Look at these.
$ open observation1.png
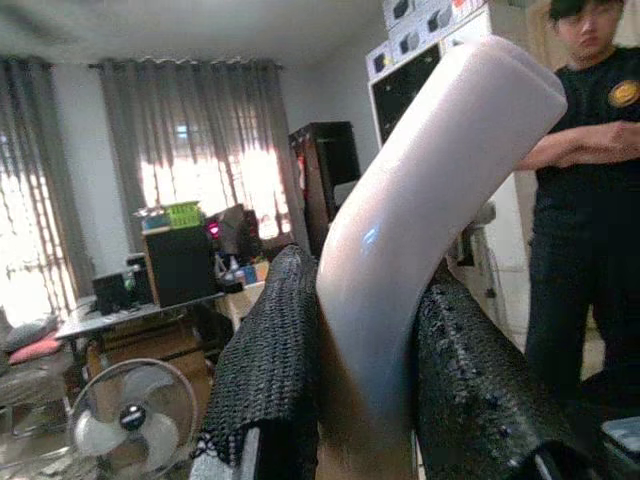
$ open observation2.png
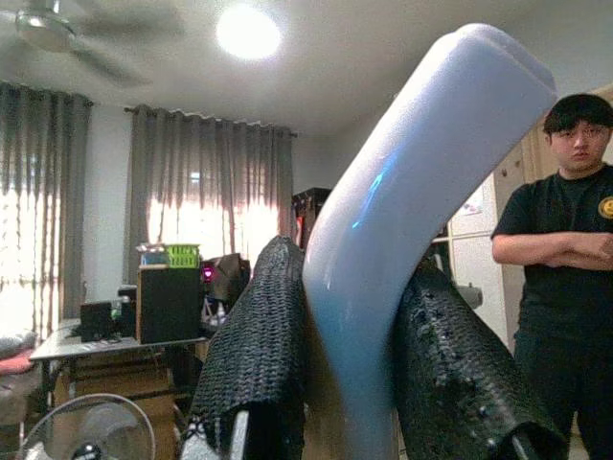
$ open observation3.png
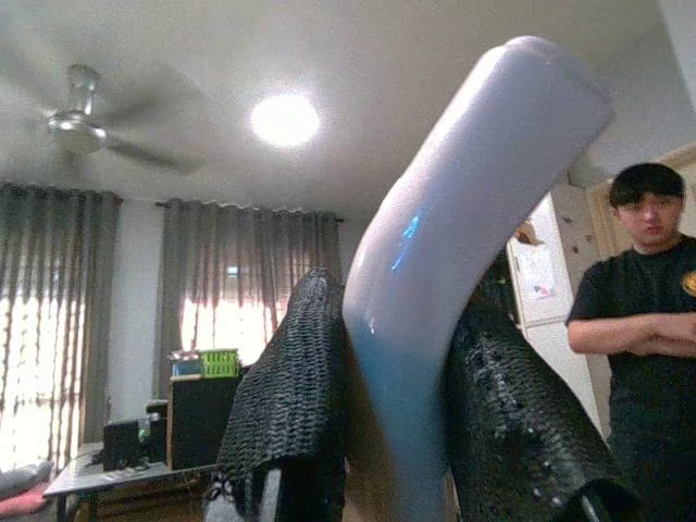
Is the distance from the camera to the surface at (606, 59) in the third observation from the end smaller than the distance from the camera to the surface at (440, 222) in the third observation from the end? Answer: No
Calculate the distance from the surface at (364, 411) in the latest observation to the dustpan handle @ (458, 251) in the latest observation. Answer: About 3.1 centimetres
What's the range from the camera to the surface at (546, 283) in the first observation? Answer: About 115.2 centimetres
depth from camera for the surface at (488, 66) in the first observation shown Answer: About 7.5 centimetres
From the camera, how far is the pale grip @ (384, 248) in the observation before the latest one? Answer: About 7.2 centimetres
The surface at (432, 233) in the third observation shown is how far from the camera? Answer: About 7.2 centimetres
